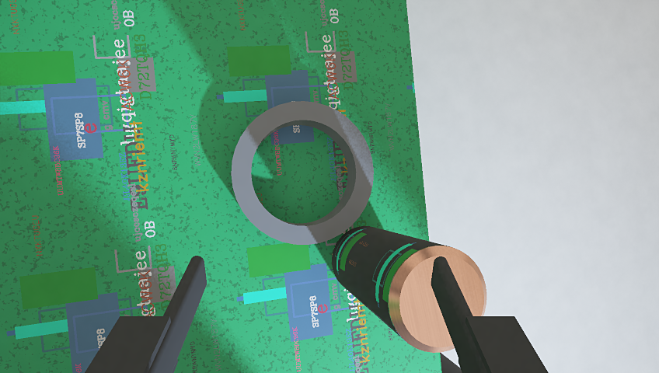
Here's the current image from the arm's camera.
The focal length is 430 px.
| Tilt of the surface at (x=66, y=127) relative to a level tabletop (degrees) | 0 deg |
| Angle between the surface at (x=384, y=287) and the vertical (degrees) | 0 deg |
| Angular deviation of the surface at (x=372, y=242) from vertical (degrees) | 0 deg |
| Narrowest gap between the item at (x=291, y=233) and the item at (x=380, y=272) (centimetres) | 0.6 cm |
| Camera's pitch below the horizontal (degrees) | 78 deg |
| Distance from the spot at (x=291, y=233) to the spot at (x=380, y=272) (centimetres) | 9.5 cm |
